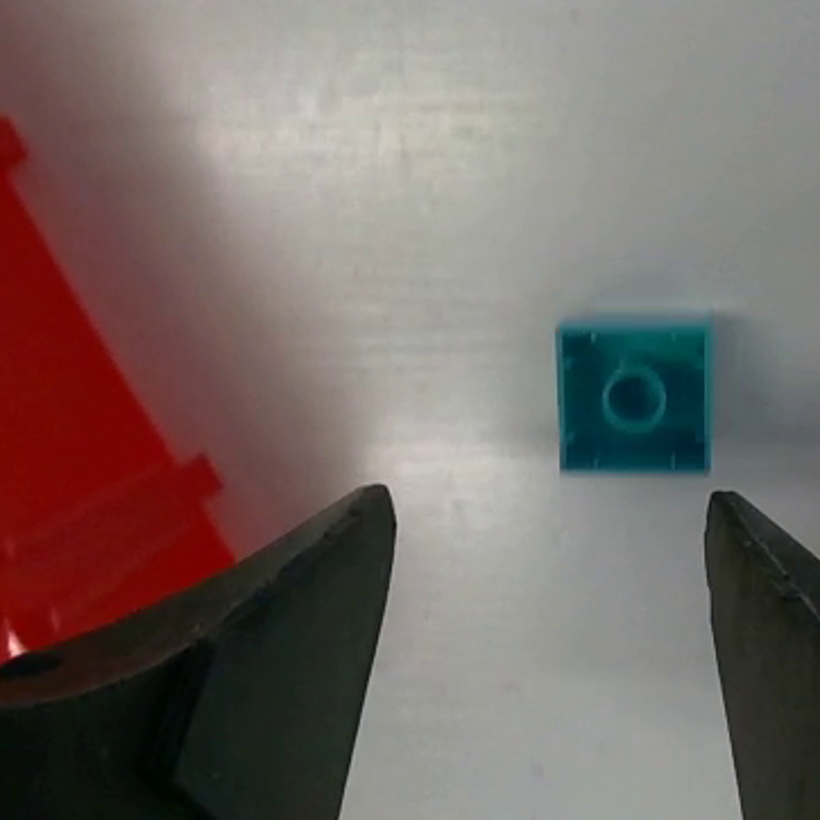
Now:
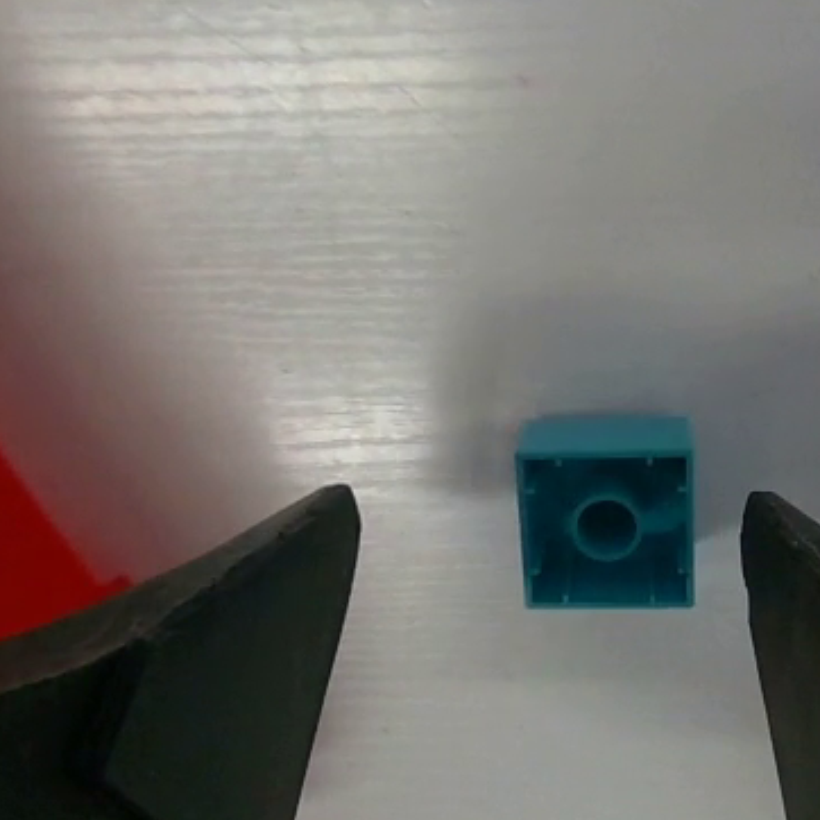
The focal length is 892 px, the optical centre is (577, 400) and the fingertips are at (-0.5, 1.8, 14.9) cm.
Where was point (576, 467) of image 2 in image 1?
[608, 344]
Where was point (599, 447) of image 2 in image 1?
[628, 328]
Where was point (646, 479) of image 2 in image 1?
[670, 356]
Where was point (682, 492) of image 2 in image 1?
[701, 370]
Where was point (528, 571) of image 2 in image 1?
[564, 436]
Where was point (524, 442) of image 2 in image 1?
[564, 323]
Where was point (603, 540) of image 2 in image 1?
[630, 412]
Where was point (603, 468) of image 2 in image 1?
[632, 347]
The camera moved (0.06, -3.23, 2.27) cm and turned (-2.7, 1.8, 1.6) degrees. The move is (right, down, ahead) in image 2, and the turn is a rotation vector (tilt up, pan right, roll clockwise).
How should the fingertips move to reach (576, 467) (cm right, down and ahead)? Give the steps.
In image 1: (608, 344)
Lens distortion: small
Corrected for the turn = (608, 344) rotated by (2.7, -1.8, -1.6) degrees = (578, 301)
Parallax in y = 301 - 467 = -166 px
Pixels from centre = 301 - 400 = -99 px
Depth = (focal length × move down - pixels from centre × move ahead) / parallax = (892 × (-3.23) - (-99) × 2.27) / (-166) = (-2881.16 - (-224.73)) / (-166) = -2656.43 / (-166) = 16.0 cm
Right of the camera = (x - centre x) × depth / focal length = (576 - 577) × 16.0 / 892 = 0.0 cm
Down from the camera = (y - centre y) × depth / focal length = (467 - 400) × 16.0 / 892 = 1.2 cm
Offset = (right, down, depth) - fingertips = (0.0, 1.2, 16.0) - (-0.5, 1.8, 14.9) = (0.5, -0.6, 1.1) cm
Is that point where the fingertips would close? maybe
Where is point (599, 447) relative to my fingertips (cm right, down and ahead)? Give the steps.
In image 1: (628, 328)
Lens distortion: small
Corrected for the turn = (628, 328) rotated by (2.7, -1.8, -1.6) degrees = (597, 285)
Parallax in y = 285 - 447 = -162 px
Pixels from centre = 285 - 400 = -115 px
Depth = (focal length × move down - pixels from centre × move ahead) / parallax = (892 × (-3.23) - (-115) × 2.27) / (-162) = (-2881.16 - (-261.05)) / (-162) = -2620.11 / (-162) = 16.2 cm
Right of the camera = (x - centre x) × depth / focal length = (599 - 577) × 16.2 / 892 = 0.4 cm
Down from the camera = (y - centre y) × depth / focal length = (447 - 400) × 16.2 / 892 = 0.9 cm
Offset = (right, down, depth) - fingertips = (0.4, 0.9, 16.2) - (-0.5, 1.8, 14.9) = (0.9, -0.9, 1.3) cm
Is that point where the fingertips would close? no
